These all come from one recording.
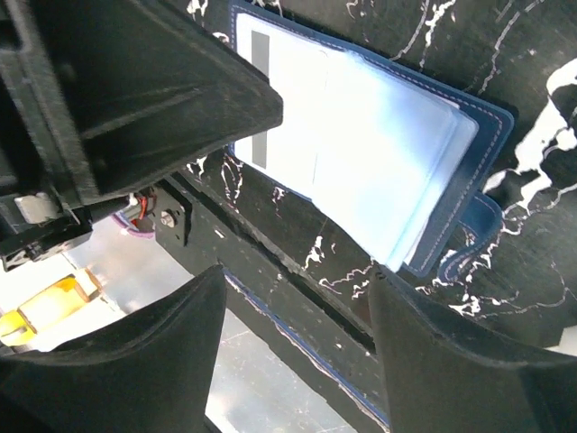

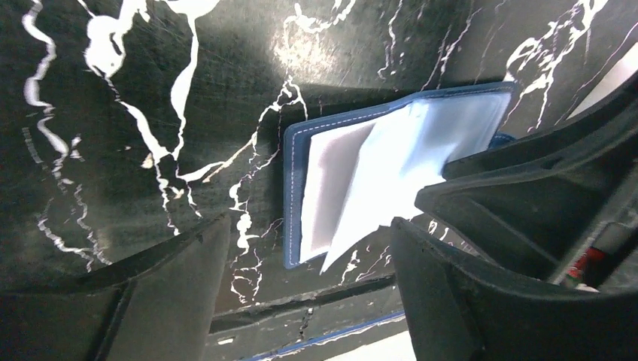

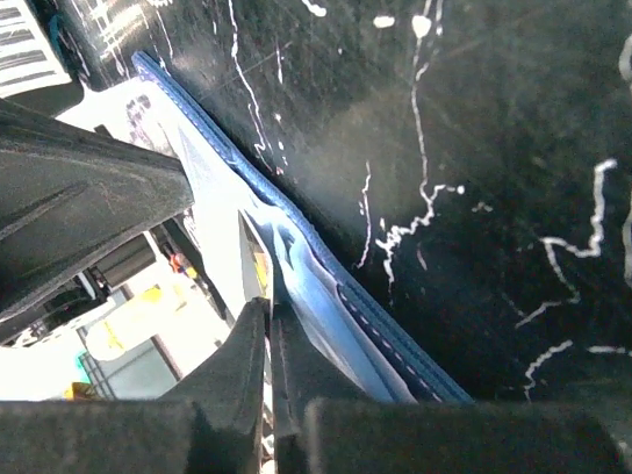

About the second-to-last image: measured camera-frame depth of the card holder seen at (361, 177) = 18.8cm
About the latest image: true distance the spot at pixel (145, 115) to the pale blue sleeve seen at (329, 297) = 13.1cm
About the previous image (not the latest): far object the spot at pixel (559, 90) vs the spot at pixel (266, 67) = The spot at pixel (559, 90)
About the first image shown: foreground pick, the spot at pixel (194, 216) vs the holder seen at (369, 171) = The holder seen at (369, 171)
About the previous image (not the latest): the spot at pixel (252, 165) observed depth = 16.8cm
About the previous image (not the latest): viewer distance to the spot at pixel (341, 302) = 31.4cm
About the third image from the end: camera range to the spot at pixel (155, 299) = 60.2cm
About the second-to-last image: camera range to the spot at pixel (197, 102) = 13.6cm
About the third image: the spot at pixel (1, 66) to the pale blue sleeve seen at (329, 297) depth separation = 15.4cm
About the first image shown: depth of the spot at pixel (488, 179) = 17.6cm
